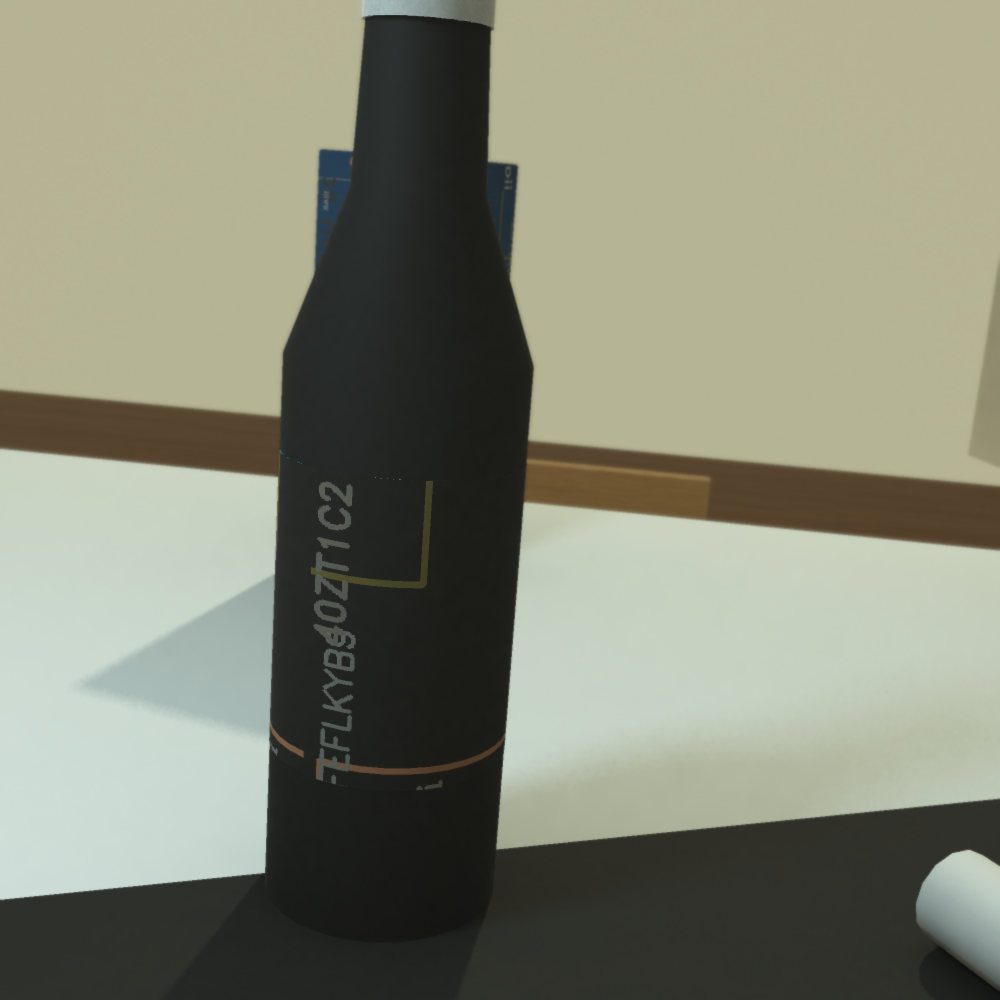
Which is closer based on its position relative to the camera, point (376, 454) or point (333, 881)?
point (376, 454)

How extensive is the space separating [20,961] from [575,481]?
9.303ft

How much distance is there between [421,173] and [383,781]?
0.458 ft

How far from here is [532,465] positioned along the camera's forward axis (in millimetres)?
3128

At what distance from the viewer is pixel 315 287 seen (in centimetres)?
30.5

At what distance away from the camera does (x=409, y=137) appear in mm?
293

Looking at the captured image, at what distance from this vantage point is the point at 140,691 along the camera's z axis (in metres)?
0.470

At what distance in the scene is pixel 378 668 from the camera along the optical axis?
30.6 cm

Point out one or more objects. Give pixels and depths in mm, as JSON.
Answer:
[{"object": "bottle", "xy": [400, 509], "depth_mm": 298}]

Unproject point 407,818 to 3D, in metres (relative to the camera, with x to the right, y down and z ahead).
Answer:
(-0.022, 0.075, 0.316)

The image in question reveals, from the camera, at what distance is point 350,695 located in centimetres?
30.9

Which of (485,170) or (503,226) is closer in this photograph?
(485,170)

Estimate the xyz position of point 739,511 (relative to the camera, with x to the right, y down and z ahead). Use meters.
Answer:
(0.729, 0.035, 4.067)

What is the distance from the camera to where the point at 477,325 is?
29.7 centimetres

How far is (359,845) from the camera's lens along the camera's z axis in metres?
0.317

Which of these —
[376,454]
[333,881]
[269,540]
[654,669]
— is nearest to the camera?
[376,454]

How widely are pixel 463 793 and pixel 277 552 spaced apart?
0.241ft

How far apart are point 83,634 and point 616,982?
0.943ft
